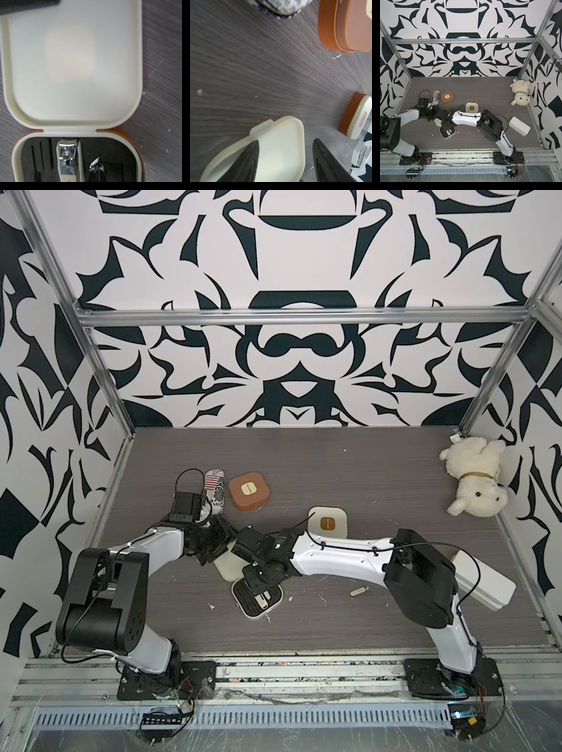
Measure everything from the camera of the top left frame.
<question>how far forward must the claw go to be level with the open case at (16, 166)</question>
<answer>1.2 centimeters forward.</answer>
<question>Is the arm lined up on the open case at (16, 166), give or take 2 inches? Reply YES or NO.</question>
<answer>NO</answer>
